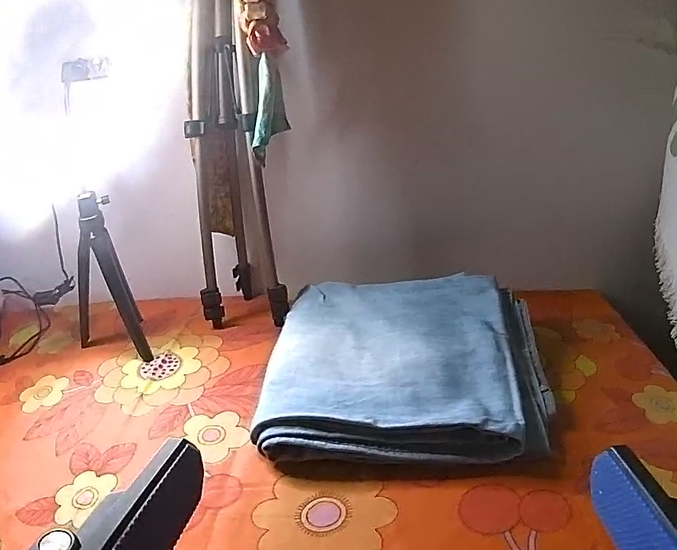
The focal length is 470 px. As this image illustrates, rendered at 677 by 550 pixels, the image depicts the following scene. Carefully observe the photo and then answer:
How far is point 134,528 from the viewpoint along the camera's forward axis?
0.258ft

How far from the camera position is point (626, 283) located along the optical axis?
68.6cm

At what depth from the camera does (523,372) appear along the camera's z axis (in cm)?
41.6

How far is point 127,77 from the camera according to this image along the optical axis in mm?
562

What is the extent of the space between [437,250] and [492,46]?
31.1cm

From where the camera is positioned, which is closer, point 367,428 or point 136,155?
point 367,428

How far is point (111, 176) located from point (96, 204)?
14.3cm

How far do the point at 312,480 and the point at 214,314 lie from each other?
30.0cm

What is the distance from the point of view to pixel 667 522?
0.215ft

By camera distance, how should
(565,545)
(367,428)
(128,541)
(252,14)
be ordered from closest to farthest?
(128,541)
(565,545)
(367,428)
(252,14)

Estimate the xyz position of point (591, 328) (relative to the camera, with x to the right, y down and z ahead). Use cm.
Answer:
(33.0, 6.6, 55.7)

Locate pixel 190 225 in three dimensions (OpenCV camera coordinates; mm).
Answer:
(-212, -72, 656)

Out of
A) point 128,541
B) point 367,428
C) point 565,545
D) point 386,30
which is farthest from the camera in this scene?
point 386,30

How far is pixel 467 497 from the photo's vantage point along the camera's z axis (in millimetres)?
325

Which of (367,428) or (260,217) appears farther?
(260,217)

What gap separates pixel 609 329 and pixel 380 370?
0.345 m

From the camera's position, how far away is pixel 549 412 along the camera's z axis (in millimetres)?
377

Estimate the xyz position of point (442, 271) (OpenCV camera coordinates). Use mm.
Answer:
(155, -6, 696)

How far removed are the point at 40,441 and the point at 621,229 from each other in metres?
0.842

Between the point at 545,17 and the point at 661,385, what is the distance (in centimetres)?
51.6

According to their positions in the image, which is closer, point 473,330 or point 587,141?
point 473,330

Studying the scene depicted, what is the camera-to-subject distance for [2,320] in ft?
2.142

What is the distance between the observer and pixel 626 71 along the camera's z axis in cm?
57.3
